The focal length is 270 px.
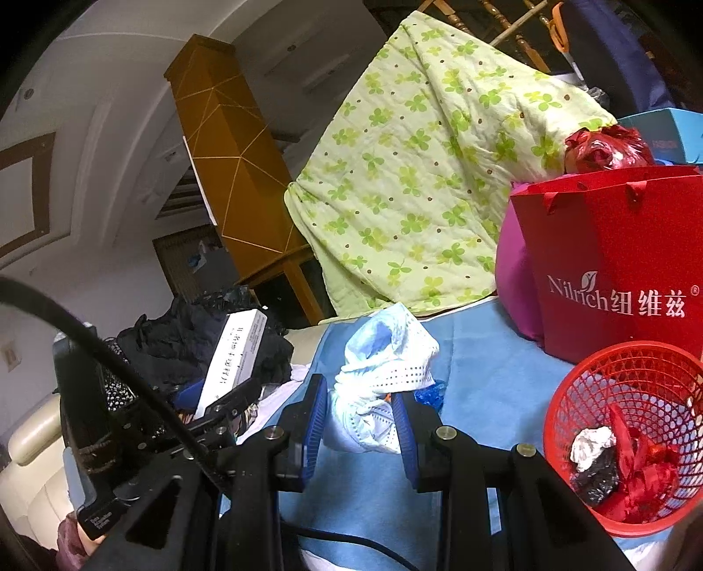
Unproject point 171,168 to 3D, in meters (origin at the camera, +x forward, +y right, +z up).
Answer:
(2.449, -2.327, 1.777)

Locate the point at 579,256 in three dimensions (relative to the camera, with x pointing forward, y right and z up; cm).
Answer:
(26.4, 29.9, 7.1)

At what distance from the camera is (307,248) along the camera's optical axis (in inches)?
54.48

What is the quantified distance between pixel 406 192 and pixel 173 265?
4.434 meters

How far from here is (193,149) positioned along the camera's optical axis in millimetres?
1205

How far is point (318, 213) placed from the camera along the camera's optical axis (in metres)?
1.294

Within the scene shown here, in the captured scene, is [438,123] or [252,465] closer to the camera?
[252,465]

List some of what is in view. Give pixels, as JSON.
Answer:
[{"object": "cream cushioned seat", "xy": [31, 460]}, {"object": "white moulded ceiling", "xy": [110, 101]}]

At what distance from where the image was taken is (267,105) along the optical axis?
8.477 feet

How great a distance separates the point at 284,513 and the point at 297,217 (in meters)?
1.306

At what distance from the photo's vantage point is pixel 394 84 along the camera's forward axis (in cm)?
92.8

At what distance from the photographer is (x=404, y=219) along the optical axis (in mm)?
1147

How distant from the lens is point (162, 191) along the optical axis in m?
2.821

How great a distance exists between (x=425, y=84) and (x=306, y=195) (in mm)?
832

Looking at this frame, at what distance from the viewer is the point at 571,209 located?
0.237m

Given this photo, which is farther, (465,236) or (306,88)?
(306,88)

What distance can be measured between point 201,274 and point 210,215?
3.409 meters
